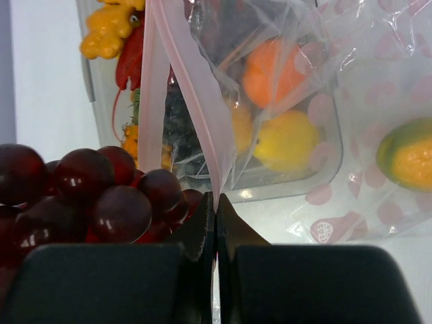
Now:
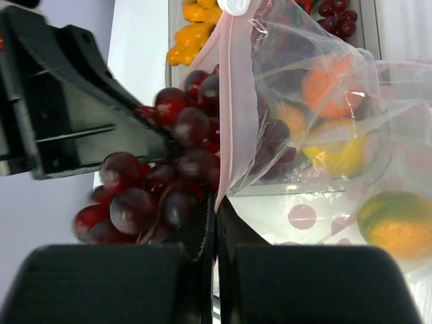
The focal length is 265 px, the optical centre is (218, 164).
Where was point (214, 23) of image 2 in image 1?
[132, 5]
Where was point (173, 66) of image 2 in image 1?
[90, 60]
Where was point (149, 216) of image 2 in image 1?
moved
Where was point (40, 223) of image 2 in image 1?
out of view
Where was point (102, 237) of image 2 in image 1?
moved
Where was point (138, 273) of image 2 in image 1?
on the gripper
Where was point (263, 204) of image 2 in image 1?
hidden
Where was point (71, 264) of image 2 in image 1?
on the gripper
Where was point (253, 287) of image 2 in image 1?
on the gripper
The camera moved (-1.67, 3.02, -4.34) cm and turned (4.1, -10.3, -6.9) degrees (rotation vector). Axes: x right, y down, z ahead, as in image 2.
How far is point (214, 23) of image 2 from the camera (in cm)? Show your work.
In image 1: (132, 5)
Lens distortion: small
With the camera's turn undone = (132, 5) rotated by (-4.1, 10.3, 6.9) degrees = (201, 29)
Parallax in x = 201 − 214 = -13 px
Pixels from centre = 201 − 218 = -17 px
Depth = (focal length × move right − pixels from centre × move ahead) ÷ parallax = (265 × (-1.67) − (-17) × (-4.34)) ÷ (-13) = (-442.55 − 73.78) ÷ (-13) = -516.33 ÷ (-13) = 39.7 cm
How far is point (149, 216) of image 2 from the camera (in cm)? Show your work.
In image 1: it moved, so can't triangulate
Depth ≈ 12.2 cm
